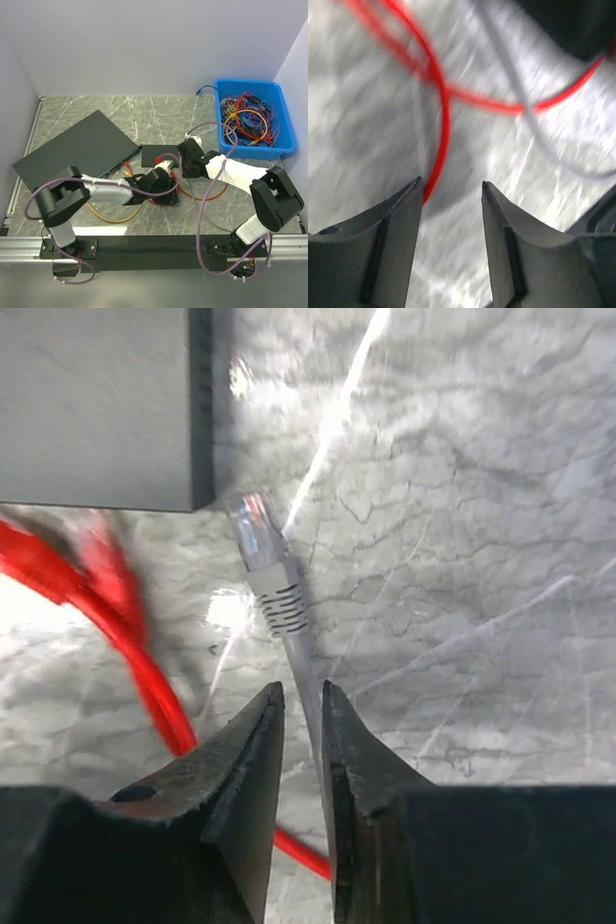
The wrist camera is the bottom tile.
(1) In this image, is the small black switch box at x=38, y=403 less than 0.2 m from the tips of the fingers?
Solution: yes
